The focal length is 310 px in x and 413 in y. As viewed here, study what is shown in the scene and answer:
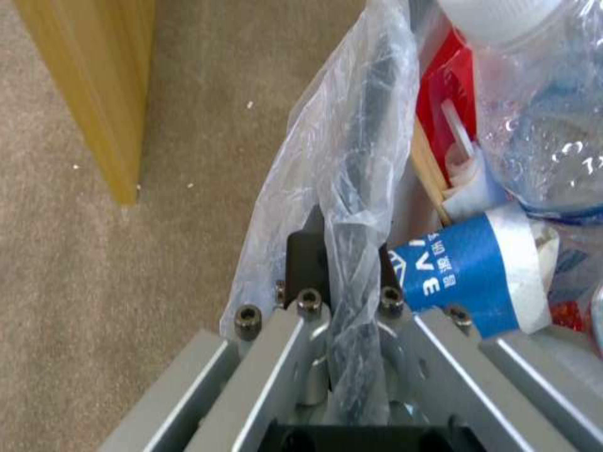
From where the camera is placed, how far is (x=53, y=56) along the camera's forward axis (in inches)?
10.35

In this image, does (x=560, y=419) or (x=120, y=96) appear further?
(x=120, y=96)

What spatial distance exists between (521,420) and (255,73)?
0.569 meters

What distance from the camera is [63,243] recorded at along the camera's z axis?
1.304 ft

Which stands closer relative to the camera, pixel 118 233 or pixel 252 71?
pixel 118 233

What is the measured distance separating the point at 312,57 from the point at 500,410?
24.05 inches

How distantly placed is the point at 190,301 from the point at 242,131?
0.227 meters

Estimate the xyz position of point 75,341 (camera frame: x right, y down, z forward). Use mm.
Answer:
(-271, 101, 365)

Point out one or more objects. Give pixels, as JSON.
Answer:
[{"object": "blue-white paper cup", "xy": [464, 273]}, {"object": "red wrapper", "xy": [449, 82]}, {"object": "clear bottle", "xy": [541, 125]}, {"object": "wooden stick", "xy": [428, 171]}]

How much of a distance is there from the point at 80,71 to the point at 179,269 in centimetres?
20.8

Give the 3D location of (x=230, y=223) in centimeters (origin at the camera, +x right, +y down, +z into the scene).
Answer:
(-10.3, -0.7, 45.5)

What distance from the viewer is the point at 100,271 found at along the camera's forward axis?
0.396m

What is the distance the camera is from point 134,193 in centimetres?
42.8

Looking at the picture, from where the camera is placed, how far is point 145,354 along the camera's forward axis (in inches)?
14.83

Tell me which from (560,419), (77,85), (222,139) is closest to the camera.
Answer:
(560,419)

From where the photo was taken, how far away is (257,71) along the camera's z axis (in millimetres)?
561

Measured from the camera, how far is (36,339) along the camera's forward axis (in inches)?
14.07

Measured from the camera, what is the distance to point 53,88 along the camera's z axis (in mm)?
467
